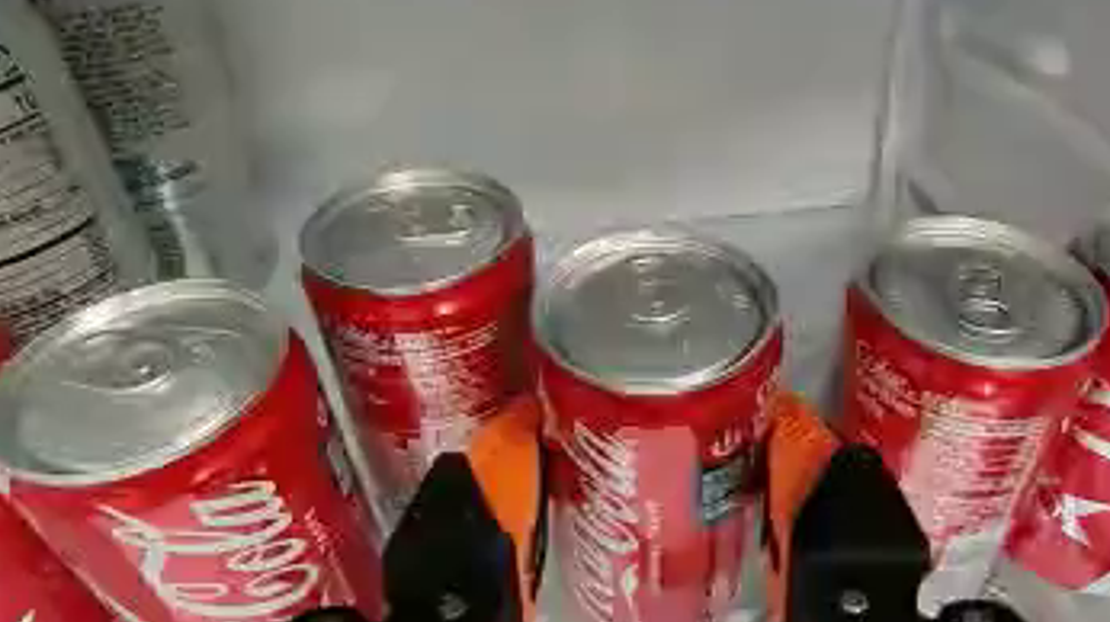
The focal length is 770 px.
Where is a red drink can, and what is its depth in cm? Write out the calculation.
Location: (659, 325)
Edges: (546, 440), (765, 440)
Apparent size = 765 - 546 = 219 px
Physical size: about 4.6 cm
Depth = focal length * physical size / apparent size = 770 * 4.6 / 219 = 16.2 cm
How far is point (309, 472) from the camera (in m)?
0.157
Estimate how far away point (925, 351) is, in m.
0.162
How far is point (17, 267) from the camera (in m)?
0.185
